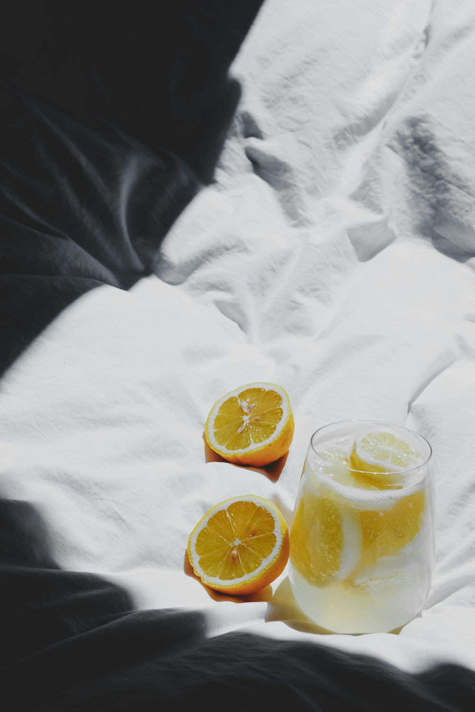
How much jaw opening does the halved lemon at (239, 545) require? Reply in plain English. Maybe 5.8 cm.
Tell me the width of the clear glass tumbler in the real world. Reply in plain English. Close to 7.8 cm.
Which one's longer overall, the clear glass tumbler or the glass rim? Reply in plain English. That would be the clear glass tumbler.
